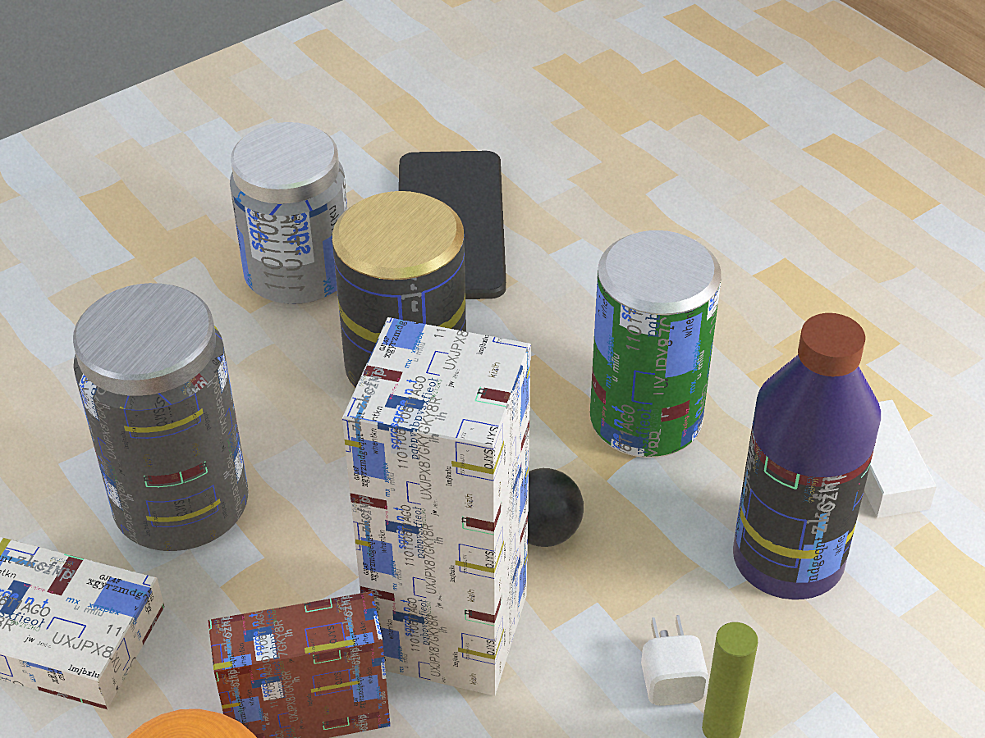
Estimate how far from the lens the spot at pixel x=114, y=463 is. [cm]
84.6

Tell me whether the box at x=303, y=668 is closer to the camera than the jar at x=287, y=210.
yes

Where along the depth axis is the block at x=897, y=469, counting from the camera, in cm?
90.6

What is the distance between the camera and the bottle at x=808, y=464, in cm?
79.5

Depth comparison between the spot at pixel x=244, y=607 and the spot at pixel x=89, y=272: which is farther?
spot at pixel x=89, y=272

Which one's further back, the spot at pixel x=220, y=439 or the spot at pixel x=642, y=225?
spot at pixel x=642, y=225

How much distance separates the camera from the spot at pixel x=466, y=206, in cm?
108.7

